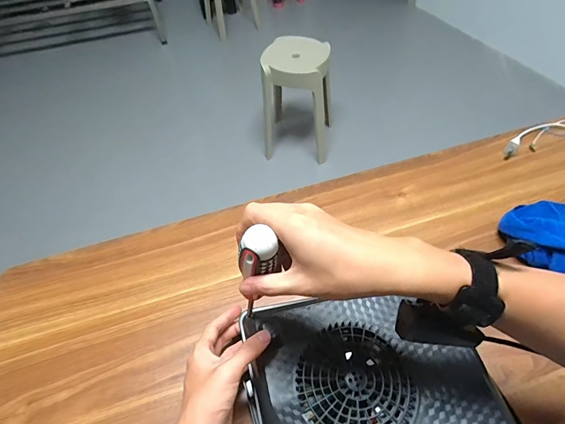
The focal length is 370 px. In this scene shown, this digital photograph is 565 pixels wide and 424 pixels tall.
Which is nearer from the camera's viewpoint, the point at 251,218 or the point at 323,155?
the point at 251,218

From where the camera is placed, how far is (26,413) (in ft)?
1.455

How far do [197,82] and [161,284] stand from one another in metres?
2.322

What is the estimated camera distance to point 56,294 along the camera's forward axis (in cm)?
54.0

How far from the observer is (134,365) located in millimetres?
478

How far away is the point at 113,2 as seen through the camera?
94.57 inches

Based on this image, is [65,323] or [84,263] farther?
[84,263]

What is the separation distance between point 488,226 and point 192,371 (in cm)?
47.2

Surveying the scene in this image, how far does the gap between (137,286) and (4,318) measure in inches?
7.26

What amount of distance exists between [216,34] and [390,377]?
2.580 metres

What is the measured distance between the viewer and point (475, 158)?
0.651m

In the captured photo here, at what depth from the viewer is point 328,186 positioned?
0.632 metres

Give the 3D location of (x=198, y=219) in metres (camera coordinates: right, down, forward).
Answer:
(-0.139, 0.013, 0.602)

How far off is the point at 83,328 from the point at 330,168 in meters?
1.543

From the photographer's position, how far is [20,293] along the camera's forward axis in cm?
54.1

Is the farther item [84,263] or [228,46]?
[228,46]

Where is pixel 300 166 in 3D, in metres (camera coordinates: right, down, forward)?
(0.097, -0.245, 1.958)

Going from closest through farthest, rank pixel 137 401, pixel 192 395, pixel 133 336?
1. pixel 192 395
2. pixel 137 401
3. pixel 133 336

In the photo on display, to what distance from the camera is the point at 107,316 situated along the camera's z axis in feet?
1.692

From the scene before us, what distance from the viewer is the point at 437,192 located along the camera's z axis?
2.015ft

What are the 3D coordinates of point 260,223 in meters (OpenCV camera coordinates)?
(-0.019, 0.010, 0.310)

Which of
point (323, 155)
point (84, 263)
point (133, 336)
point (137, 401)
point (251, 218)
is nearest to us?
point (251, 218)

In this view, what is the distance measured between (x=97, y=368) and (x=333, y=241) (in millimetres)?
381
